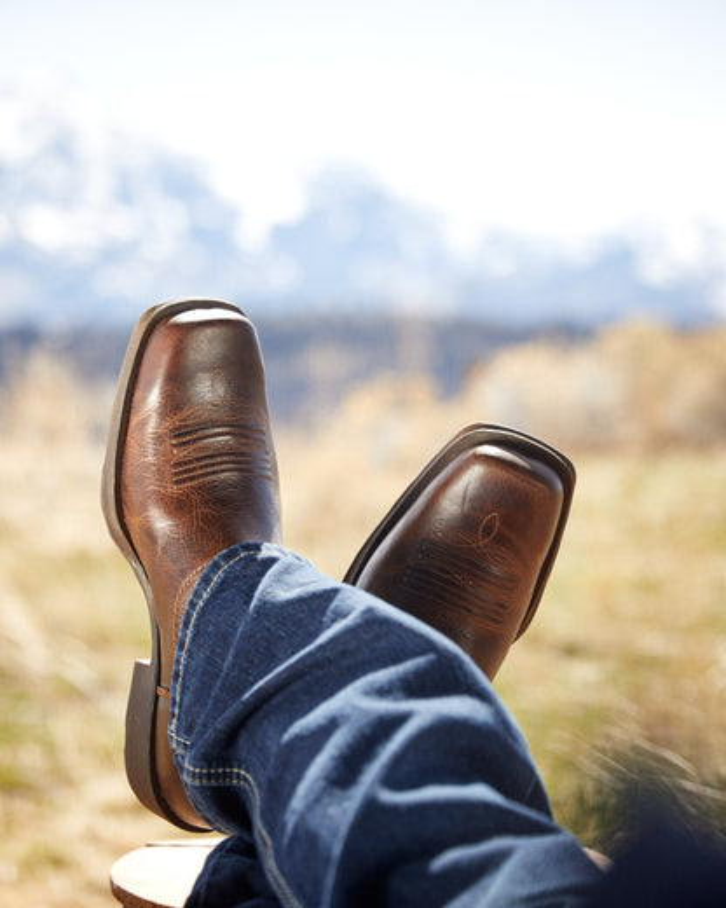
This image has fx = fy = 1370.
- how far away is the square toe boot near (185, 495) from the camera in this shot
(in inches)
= 33.7
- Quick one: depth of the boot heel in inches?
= 31.9
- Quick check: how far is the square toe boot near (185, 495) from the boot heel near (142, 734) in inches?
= 5.9
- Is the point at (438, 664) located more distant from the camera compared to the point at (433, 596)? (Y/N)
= N
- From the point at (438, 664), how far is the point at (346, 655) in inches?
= 1.7
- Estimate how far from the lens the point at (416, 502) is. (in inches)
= 35.9
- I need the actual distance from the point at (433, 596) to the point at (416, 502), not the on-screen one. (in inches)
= 2.8
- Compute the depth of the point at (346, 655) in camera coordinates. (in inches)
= 24.2
